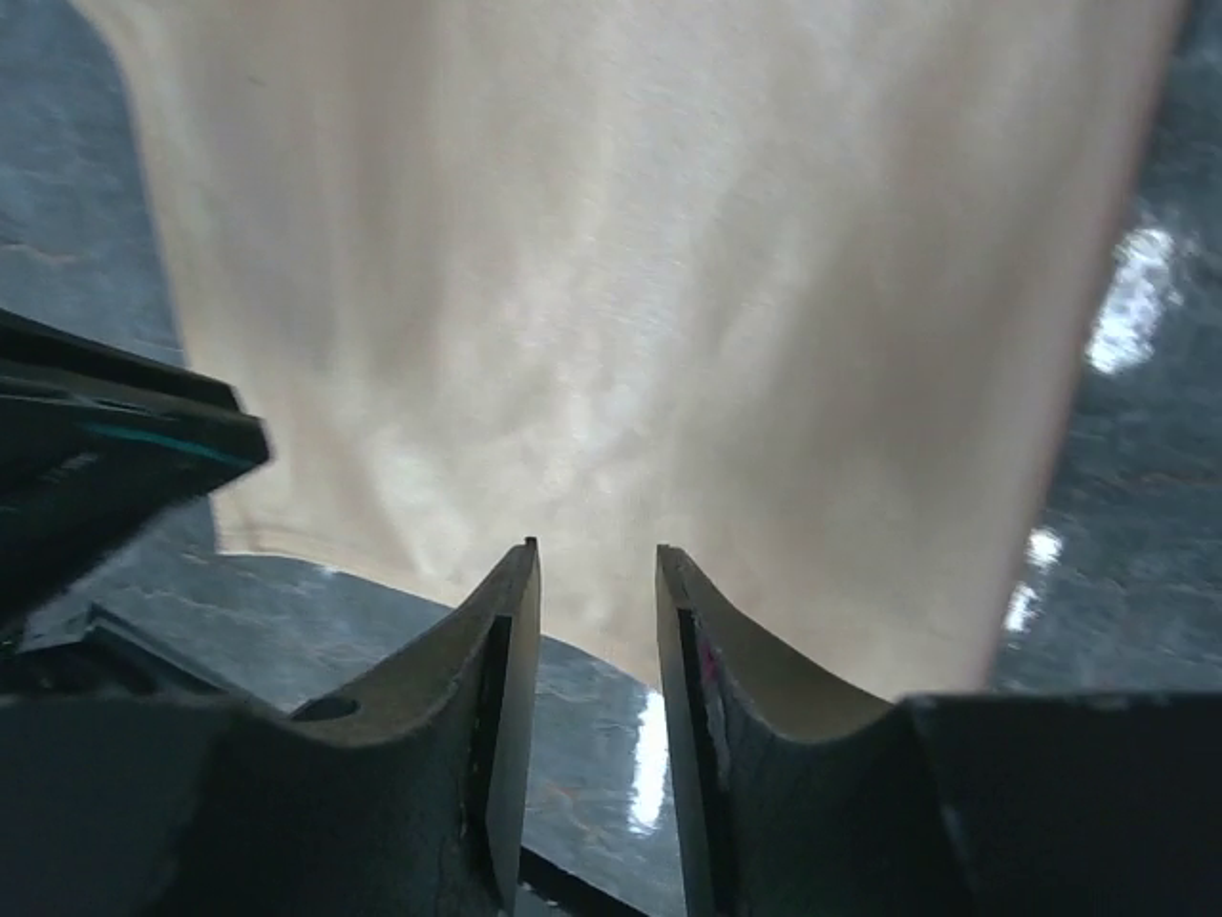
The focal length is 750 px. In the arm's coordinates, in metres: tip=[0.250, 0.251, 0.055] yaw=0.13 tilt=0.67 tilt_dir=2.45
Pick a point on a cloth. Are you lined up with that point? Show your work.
Cloth: at (728, 281)
Going straight down, the gripper lands at: (683, 485)
Offset right in the picture ≈ 0.009 m
Offset up in the picture ≈ 0.050 m
Picture right, in the arm's axes = (cos(yaw), sin(yaw)) = (cos(0.13), sin(0.13)) = (0.992, 0.130)
Picture up, in the arm's axes = (-sin(yaw), cos(yaw)) = (-0.130, 0.992)
Move = offset right × picture right + offset up × picture up = 0.009 × (0.992, 0.130) + 0.050 × (-0.130, 0.992) = (0.002, 0.051) m
Goal = tip + move = (0.250, 0.251) + (0.002, 0.051) = (0.252, 0.302) m
Distance to move = √(0.002² + 0.051²) = 0.051 m
Lined up (within 0.02 m)? 0.051 ≥ 0.02, so no
